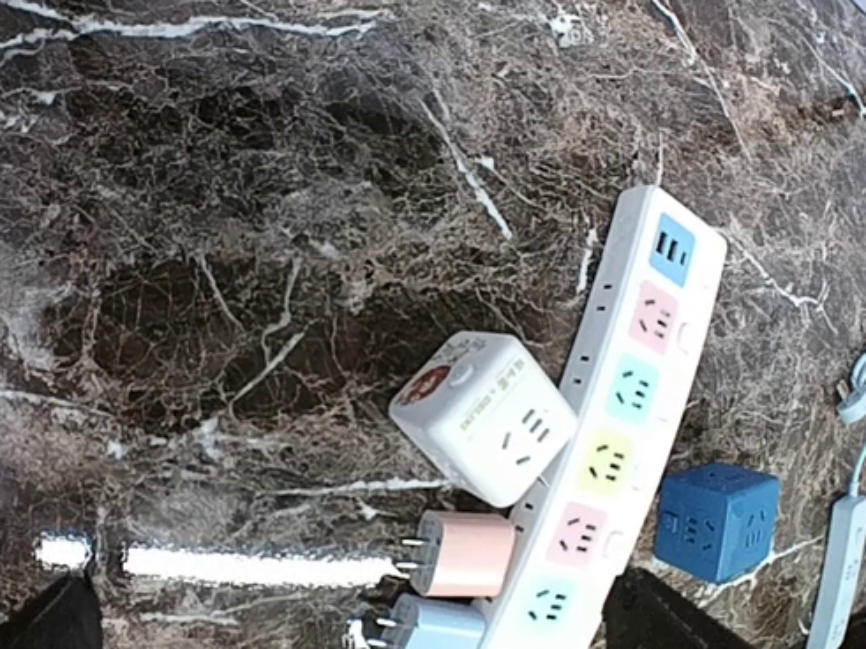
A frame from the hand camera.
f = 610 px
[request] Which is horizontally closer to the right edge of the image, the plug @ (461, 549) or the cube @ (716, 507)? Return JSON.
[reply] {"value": "the cube"}
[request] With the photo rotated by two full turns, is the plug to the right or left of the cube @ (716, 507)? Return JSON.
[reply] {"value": "left"}
